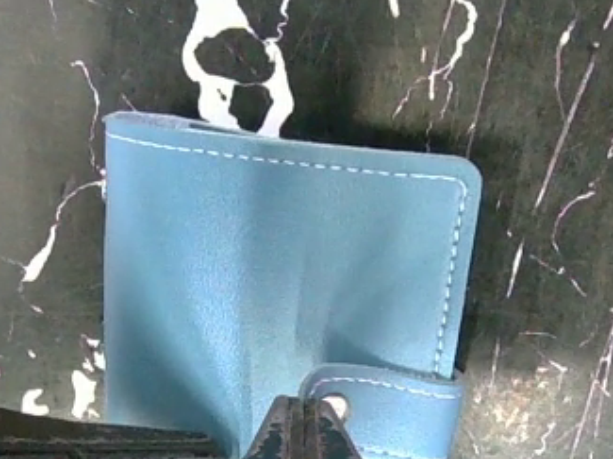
end effector tip to the blue cover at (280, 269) distance: 3 centimetres
